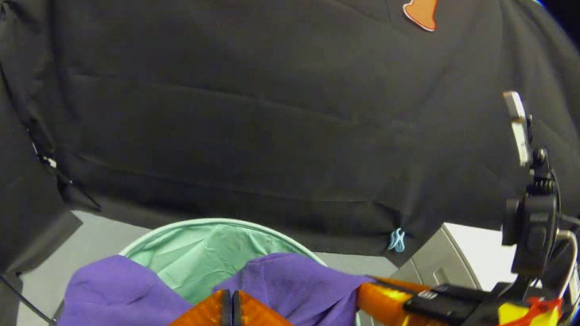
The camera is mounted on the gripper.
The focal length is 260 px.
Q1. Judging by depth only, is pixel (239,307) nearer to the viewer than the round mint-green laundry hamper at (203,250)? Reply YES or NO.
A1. YES

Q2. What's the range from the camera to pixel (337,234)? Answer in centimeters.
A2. 98.0

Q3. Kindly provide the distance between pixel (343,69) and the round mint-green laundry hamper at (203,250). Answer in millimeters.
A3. 596

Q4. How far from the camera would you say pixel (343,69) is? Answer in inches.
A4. 24.9

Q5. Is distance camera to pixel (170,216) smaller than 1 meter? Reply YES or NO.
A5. YES

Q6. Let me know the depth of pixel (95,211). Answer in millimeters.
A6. 725

